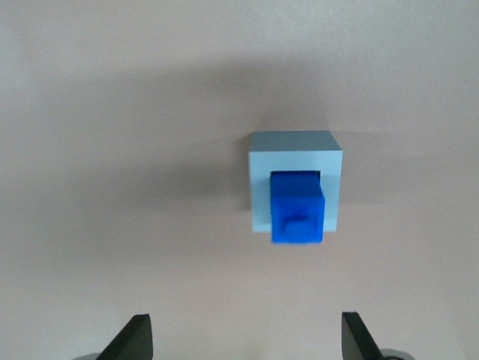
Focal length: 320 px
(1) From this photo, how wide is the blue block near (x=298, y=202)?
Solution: 4.7 cm.
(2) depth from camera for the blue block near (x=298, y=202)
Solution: 28.0 cm.
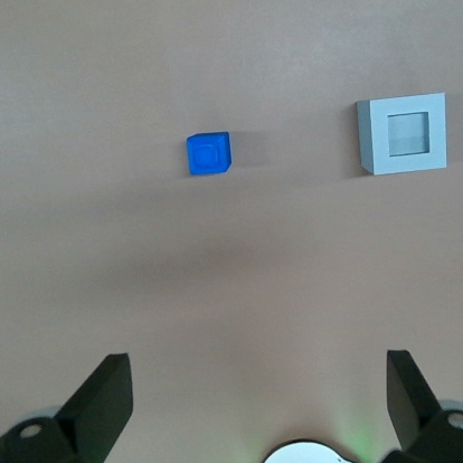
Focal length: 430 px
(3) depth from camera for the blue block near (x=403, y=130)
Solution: 53.4 cm.
